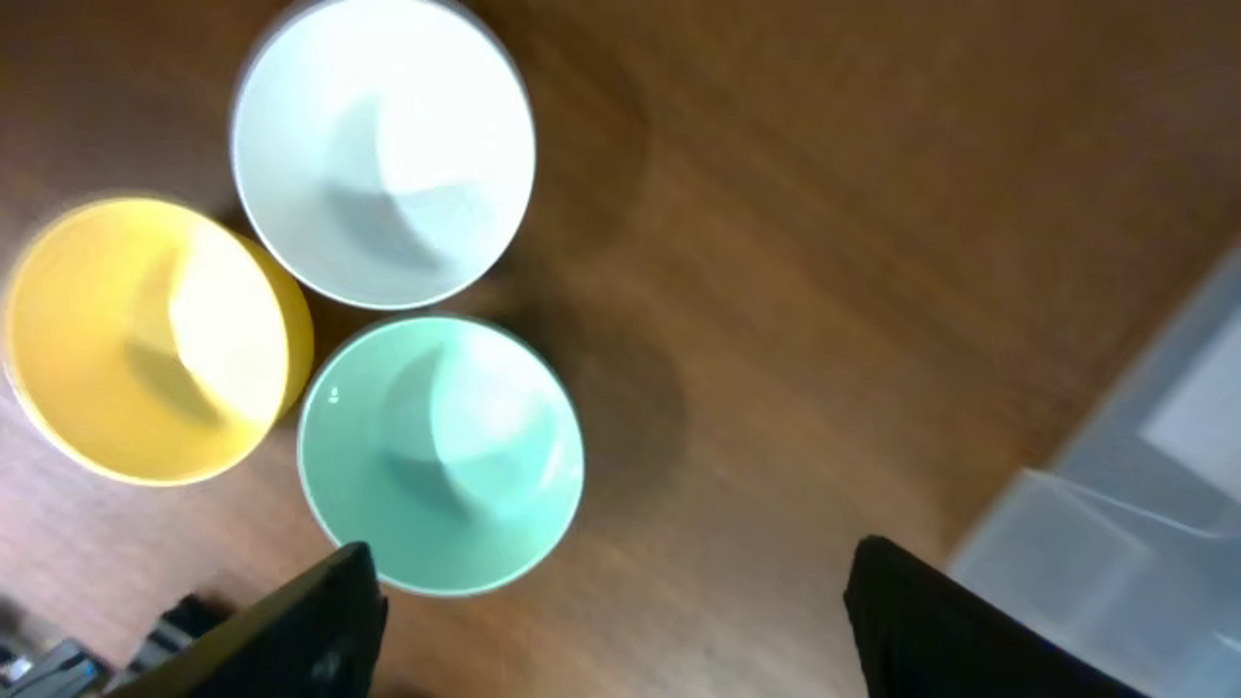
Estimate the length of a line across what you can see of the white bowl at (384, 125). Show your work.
True span ≈ 11.9 cm
Opposite edges: (231, 154), (534, 154)
Apparent span = 534 − 231 = 303 px
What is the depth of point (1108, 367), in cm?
29.5
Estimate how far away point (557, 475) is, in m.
0.305
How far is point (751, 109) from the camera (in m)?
0.284
